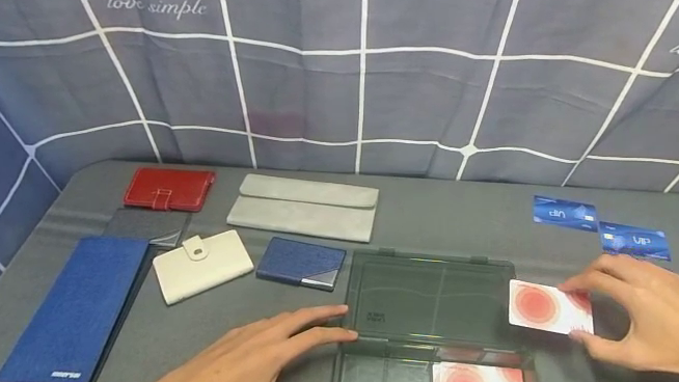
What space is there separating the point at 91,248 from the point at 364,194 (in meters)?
0.34

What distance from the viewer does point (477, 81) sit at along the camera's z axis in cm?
56.0

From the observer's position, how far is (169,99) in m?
0.65

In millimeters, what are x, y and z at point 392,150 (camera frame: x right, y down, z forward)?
(78, -66, 697)

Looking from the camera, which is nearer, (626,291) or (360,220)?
(626,291)

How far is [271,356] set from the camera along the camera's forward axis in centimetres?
44.9

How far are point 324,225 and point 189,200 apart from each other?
7.39 inches

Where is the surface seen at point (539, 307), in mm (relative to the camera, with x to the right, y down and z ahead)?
(208, 135, 491)

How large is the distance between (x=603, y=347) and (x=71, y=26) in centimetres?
67.6

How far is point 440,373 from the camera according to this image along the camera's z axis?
0.50 m

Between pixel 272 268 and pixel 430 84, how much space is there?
1.031 ft

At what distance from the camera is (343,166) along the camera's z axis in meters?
0.72

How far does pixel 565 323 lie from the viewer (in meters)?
0.48

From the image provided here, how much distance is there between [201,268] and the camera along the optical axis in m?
0.58

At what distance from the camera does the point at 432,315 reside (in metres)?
0.54

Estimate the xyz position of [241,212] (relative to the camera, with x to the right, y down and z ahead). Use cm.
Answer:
(-13.0, 3.0, 64.9)

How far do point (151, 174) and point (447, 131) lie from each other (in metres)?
0.41

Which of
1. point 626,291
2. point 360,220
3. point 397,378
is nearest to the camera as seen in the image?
point 626,291

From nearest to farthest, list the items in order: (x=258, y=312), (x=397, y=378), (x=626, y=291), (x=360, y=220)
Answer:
(x=626, y=291) → (x=397, y=378) → (x=258, y=312) → (x=360, y=220)

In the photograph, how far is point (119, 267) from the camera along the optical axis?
0.57 meters

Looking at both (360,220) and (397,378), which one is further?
(360,220)

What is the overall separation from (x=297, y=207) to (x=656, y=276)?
0.42 meters

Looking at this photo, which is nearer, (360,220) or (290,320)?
(290,320)
